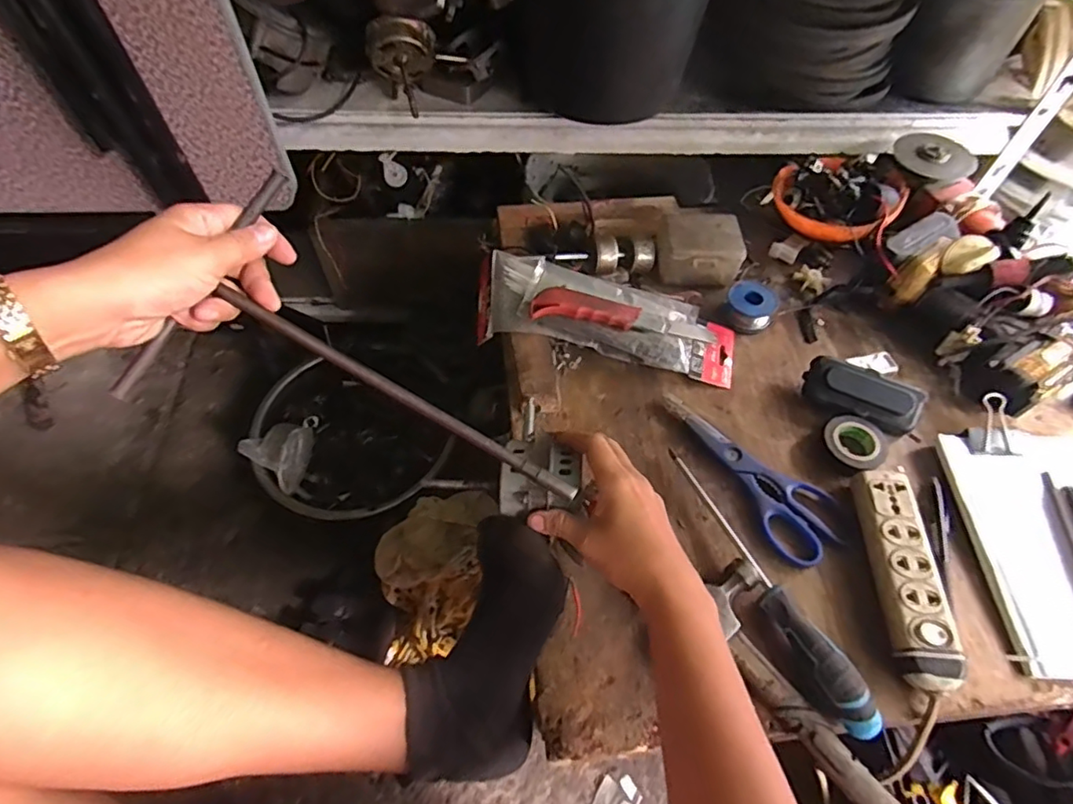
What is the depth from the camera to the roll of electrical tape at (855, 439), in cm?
54.9
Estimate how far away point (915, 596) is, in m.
0.463
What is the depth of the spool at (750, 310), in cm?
64.5
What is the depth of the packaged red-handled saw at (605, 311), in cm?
62.5
